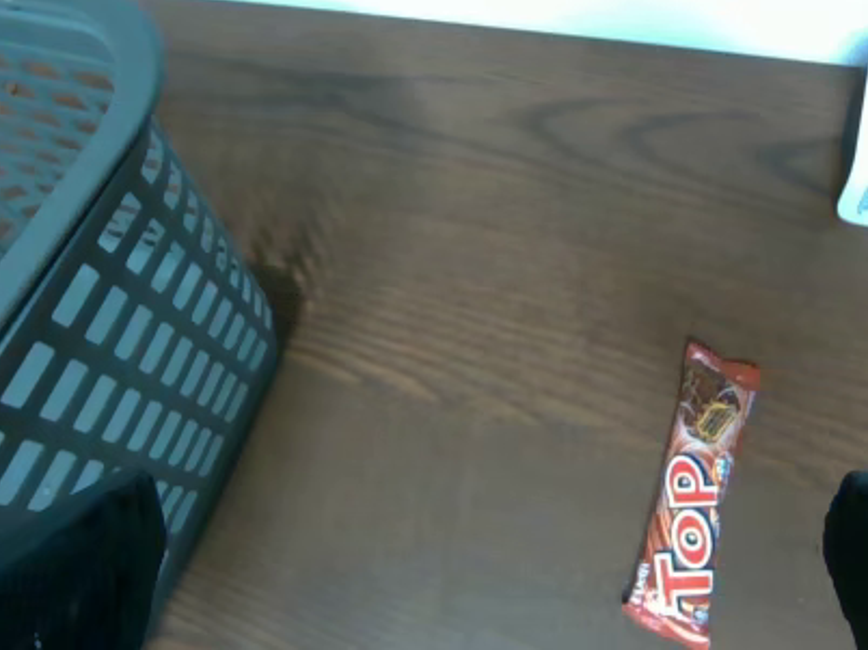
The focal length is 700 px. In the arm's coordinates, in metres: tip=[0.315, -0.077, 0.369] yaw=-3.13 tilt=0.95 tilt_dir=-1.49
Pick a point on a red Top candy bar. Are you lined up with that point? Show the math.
Red Top candy bar: pixel (672, 581)
Going straight down, the gripper lands at: (544, 607)
Gap right in the picture ~ 0.076 m
Gap up in the picture ~ 0.013 m
Picture right, in the arm's axes = (cos(yaw), sin(yaw)) = (cos(-3.13), sin(-3.13)) = (-1.000, -0.012)
Picture up, in the arm's axes = (-sin(yaw), cos(yaw)) = (0.012, -1.000)
Move = gap right * picture right + gap up * picture up = 0.076 * (-1.000, -0.012) + 0.013 * (0.012, -1.000) = (-0.076, -0.014) m
New position = tip + move = (0.315, -0.077) + (-0.076, -0.014) = (0.239, -0.091) m
Distance to move = sqrt((-0.076)**2 + (-0.014)**2) = 0.077 m
Lined up (within 0.02 m)? 0.077 >= 0.02, so no
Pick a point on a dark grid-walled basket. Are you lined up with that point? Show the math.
Dark grid-walled basket: pixel (35, 350)
Going straight down, the gripper lands at: (544, 607)
Gap right in the picture ~ -0.195 m
Gap up in the picture ~ 0.082 m
Picture right, in the arm's axes = (cos(yaw), sin(yaw)) = (cos(-3.13), sin(-3.13)) = (-1.000, -0.012)
Picture up, in the arm's axes = (-sin(yaw), cos(yaw)) = (0.012, -1.000)
Move = gap right * picture right + gap up * picture up = -0.195 * (-1.000, -0.012) + 0.082 * (0.012, -1.000) = (0.196, -0.080) m
New position = tip + move = (0.315, -0.077) + (0.196, -0.080) = (0.511, -0.157) m
Distance to move = sqrt(0.196**2 + (-0.080)**2) = 0.212 m
Lined up (within 0.02 m)? 0.212 >= 0.02, so no
